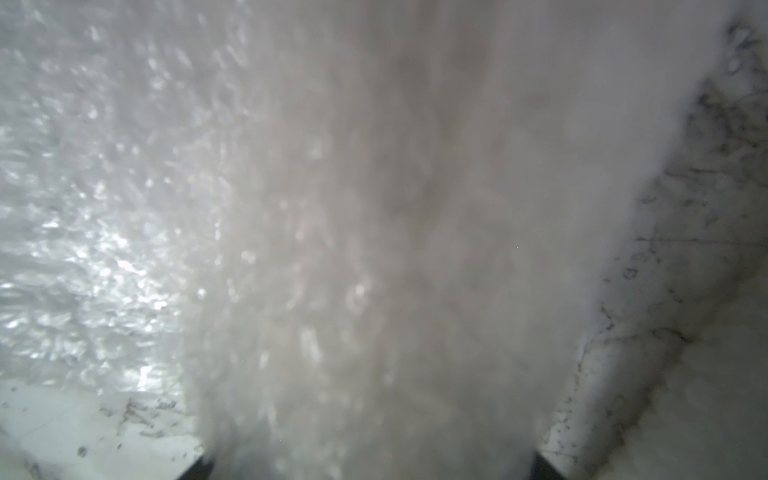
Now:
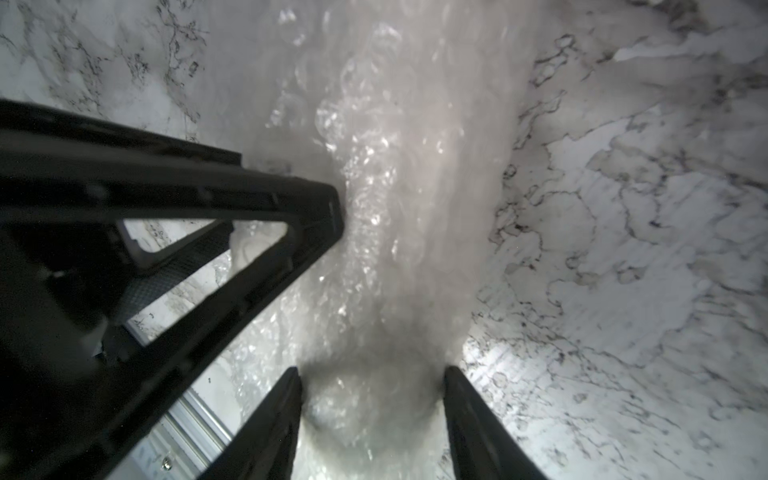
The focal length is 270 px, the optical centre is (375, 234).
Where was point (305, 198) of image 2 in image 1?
moved
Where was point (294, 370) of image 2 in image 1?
moved
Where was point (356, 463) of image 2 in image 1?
out of view
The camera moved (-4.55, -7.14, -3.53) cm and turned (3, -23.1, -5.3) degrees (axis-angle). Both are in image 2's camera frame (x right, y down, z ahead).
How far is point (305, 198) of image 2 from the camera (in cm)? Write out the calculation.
In image 1: it moved, so can't triangulate
Depth by eye: about 7.7 cm
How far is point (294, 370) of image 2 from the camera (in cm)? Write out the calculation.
In image 1: it moved, so can't triangulate
Depth by eye: about 9.1 cm
